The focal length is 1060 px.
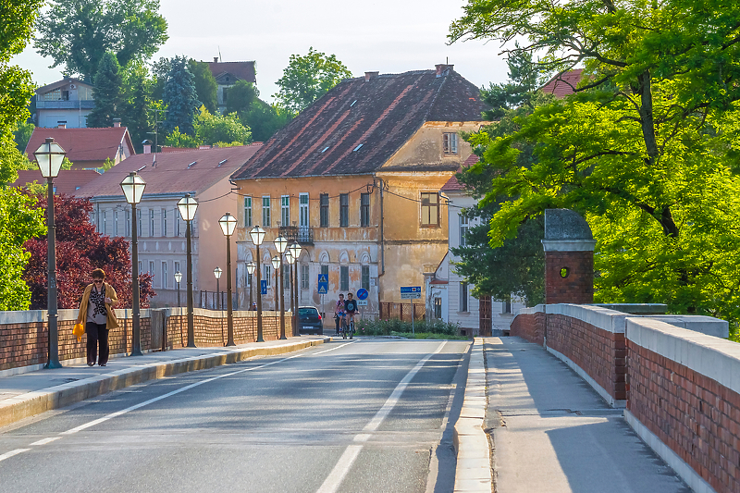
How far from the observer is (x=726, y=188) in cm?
2375

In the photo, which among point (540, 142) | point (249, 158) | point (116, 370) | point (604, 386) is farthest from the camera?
point (249, 158)

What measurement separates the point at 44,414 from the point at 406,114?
54.0 m

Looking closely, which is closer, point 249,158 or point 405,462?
point 405,462

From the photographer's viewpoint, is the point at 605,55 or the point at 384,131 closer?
the point at 605,55

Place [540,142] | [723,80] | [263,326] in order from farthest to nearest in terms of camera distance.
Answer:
1. [263,326]
2. [540,142]
3. [723,80]

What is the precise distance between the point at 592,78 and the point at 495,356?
993cm

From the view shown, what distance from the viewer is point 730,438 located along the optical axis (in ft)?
21.9

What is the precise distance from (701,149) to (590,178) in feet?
9.16

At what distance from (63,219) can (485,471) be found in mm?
44360

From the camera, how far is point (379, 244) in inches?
2489

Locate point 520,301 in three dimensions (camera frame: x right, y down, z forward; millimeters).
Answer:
(7592, 2756, 53469)

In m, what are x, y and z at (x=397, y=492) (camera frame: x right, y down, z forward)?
(0.22, 1.98, 8.52)

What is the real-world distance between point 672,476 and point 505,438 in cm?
218

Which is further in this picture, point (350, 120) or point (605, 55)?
point (350, 120)

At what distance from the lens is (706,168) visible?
2383 cm

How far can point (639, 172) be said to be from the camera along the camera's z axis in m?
23.7

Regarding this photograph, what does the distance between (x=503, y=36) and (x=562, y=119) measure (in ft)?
9.56

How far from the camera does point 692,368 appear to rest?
758 cm

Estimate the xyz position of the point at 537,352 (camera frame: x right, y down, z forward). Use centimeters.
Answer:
(357, 226, 2248)

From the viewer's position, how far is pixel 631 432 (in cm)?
1017

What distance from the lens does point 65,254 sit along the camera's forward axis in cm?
4678

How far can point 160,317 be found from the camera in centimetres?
2430
